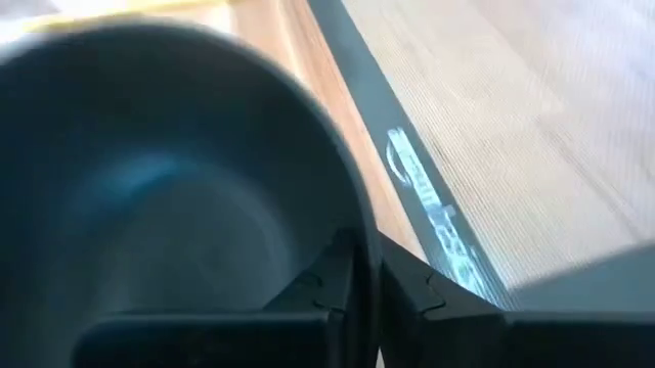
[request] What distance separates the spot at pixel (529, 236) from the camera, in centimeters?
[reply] 14.7 cm.
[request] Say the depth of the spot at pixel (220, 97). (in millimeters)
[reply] 116 mm.
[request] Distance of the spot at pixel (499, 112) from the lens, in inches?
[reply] 7.2 in.
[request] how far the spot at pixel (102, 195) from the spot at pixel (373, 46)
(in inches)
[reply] 7.5 in.
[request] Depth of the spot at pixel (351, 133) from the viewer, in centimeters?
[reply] 19.8 cm.
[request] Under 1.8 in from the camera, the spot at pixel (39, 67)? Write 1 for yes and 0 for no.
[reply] 0
